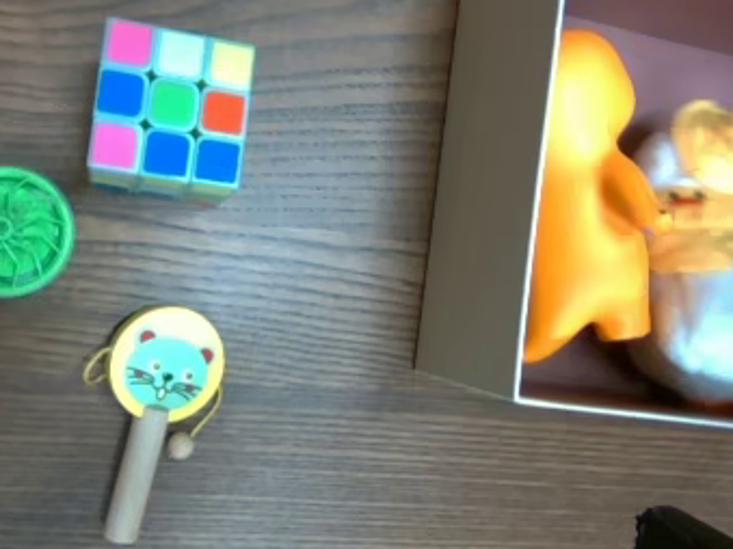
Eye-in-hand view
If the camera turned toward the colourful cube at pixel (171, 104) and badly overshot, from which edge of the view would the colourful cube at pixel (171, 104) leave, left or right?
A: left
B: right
B
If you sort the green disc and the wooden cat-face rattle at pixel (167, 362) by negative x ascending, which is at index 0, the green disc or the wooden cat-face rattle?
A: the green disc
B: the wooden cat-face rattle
B
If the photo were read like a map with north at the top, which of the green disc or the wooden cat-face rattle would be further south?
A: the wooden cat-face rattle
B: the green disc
A
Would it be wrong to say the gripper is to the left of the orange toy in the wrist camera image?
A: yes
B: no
B
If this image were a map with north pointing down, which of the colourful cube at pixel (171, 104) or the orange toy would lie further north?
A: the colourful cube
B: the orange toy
B
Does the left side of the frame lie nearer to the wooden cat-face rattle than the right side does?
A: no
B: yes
B
